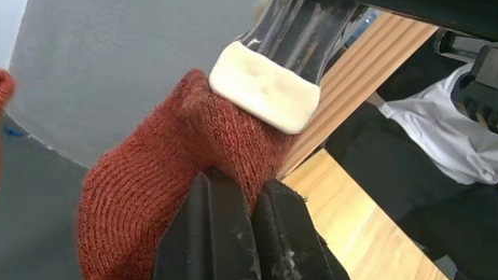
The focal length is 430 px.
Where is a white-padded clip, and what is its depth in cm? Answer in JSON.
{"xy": [260, 86], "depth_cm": 8.7}
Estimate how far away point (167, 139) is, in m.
0.106
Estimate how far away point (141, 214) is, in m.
0.099
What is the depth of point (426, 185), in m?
0.990
